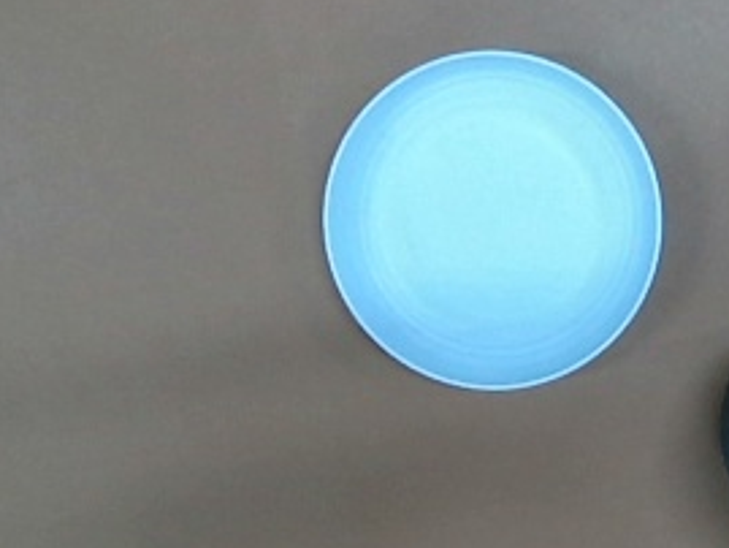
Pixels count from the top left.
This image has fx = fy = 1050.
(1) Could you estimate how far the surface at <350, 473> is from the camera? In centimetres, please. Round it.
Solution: 68
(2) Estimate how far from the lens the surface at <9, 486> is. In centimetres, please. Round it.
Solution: 72
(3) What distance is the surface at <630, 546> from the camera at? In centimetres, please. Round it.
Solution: 65
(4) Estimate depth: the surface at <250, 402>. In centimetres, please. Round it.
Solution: 68
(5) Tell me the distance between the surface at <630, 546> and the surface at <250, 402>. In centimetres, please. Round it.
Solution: 26
